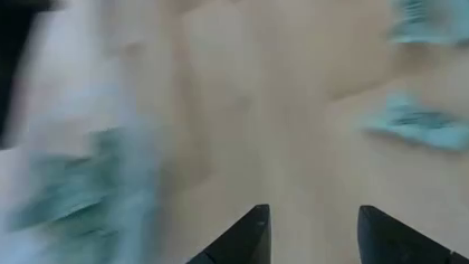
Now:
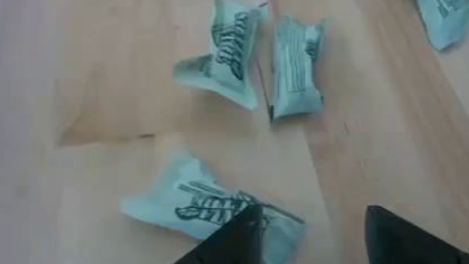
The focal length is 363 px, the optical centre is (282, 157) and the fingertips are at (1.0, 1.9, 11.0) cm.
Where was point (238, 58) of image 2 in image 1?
[423, 16]
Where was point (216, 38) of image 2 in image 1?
[405, 9]
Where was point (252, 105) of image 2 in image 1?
[441, 40]
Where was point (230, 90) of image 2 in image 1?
[423, 36]
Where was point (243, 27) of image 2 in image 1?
out of view
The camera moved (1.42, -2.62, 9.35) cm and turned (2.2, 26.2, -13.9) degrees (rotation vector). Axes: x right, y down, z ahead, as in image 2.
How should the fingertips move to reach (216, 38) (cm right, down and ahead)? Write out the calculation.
Match in image 1: (405, 9)
Lens distortion: small
With the camera's turn undone = (405, 9) rotated by (-2.2, -26.2, 13.9) degrees = (263, 46)
Disparity in x = 263 - 216 = 47 px
Pixels from centre = 263 - 282 = -19 px
Depth = (focal length * move right - pixels from centre * move ahead) / disparity = (363 * 1.42 - (-19) * 9.35) / 47 = (515.46 - (-177.65)) / 47 = 693.11 / 47 = 14.7 cm
Right of the camera = (x - centre x) * depth / focal length = (216 - 282) * 14.7 / 363 = -2.7 cm
Down from the camera = (y - centre y) * depth / focal length = (38 - 157) * 14.7 / 363 = -4.8 cm
Offset = (right, down, depth) - fingertips = (-2.7, -4.8, 14.7) - (1.0, 1.9, 11.0) = (-3.7, -6.7, 3.7) cm
Between the fingers? no
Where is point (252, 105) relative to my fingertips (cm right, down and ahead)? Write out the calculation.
Match in image 1: (441, 40)
Lens distortion: small
With the camera's turn undone = (441, 40) rotated by (-2.2, -26.2, 13.9) degrees = (286, 84)
Disparity in x = 286 - 252 = 34 px
Pixels from centre = 286 - 282 = 4 px
Depth = (focal length * move right - pixels from centre * move ahead) / disparity = (363 * 1.42 - 4 * 9.35) / 34 = (515.46 - 37.4) / 34 = 478.06 / 34 = 14.1 cm
Right of the camera = (x - centre x) * depth / focal length = (252 - 282) * 14.1 / 363 = -1.2 cm
Down from the camera = (y - centre y) * depth / focal length = (105 - 157) * 14.1 / 363 = -2.0 cm
Offset = (right, down, depth) - fingertips = (-1.2, -2.0, 14.1) - (1.0, 1.9, 11.0) = (-2.2, -3.9, 3.1) cm
Between the fingers? no
